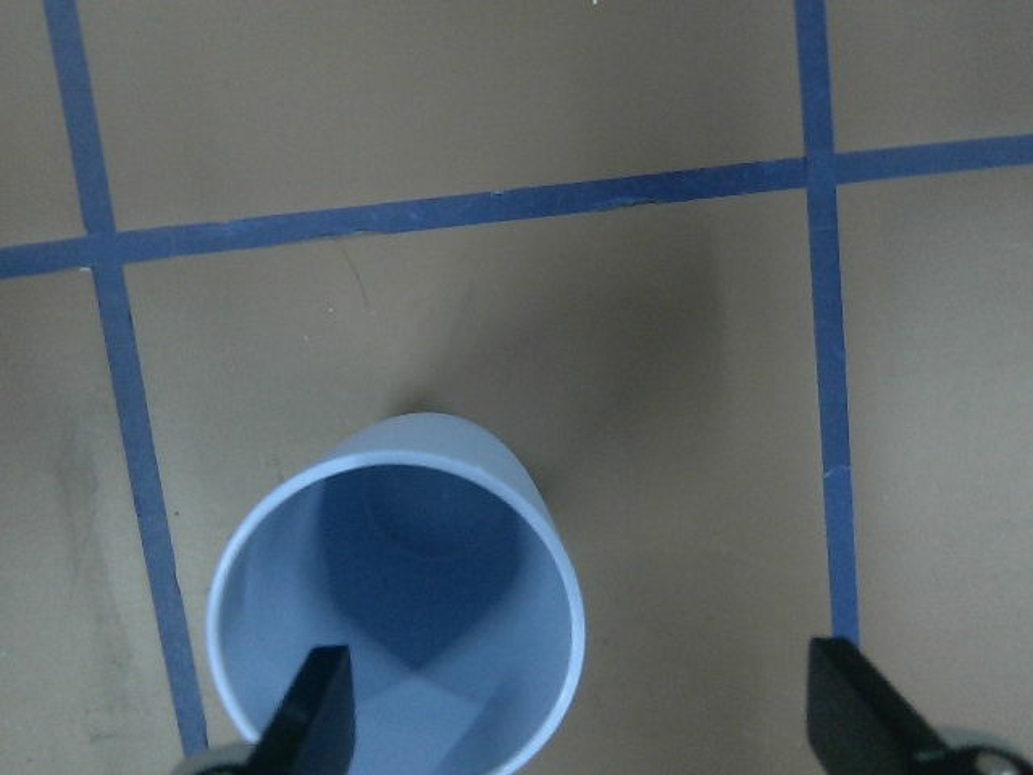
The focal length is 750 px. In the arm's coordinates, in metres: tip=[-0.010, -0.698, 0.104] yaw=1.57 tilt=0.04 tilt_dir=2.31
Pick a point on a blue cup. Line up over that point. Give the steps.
Blue cup: at (397, 598)
Where the gripper would land: (575, 657)
Gap right in the image ~ -0.049 m
Gap up in the image ~ -0.014 m (as if seen from straight overhead; perspective puts the point's pixel above the landing spot)
Image right, in the arm's axes = (cos(yaw), sin(yaw)) = (cos(1.57), sin(1.57)) = (0.001, 1.000)
Image up, in the arm's axes = (-sin(yaw), cos(yaw)) = (-1.000, 0.001)
Move = gap right * image right + gap up * image up = -0.049 * (0.001, 1.000) + (-0.014) * (-1.000, 0.001) = (0.014, -0.049) m
Goal = tip + move = (-0.010, -0.698) + (0.014, -0.049) = (0.004, -0.747) m
Length of the move = sqrt(0.014**2 + (-0.049)**2) = 0.051 m
Lined up before the move (within 0.02 m)? 0.051 >= 0.02, so no
